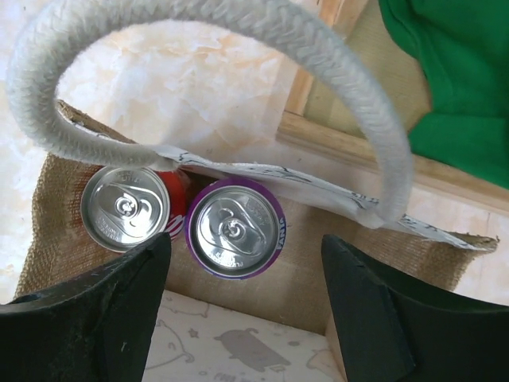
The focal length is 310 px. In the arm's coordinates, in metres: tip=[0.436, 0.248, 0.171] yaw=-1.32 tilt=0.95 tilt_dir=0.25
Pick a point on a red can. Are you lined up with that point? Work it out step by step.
Red can: pixel (126, 208)
Going straight down, the gripper lands at: (247, 232)
Error right in the picture: about -0.072 m
Error up in the picture: about 0.013 m
Picture right, in the arm's axes = (cos(yaw), sin(yaw)) = (cos(-1.32), sin(-1.32)) = (0.248, -0.969)
Picture up, in the arm's axes = (-sin(yaw), cos(yaw)) = (0.969, 0.248)
Move = error right * picture right + error up * picture up = -0.072 * (0.248, -0.969) + 0.013 * (0.969, 0.248) = (-0.005, 0.073) m
New position = tip + move = (0.436, 0.248) + (-0.005, 0.073) = (0.431, 0.321) m
Distance to move = sqrt((-0.005)^2 + 0.073^2) = 0.073 m
Lined up (within 0.02 m)? 0.073 >= 0.02, so no
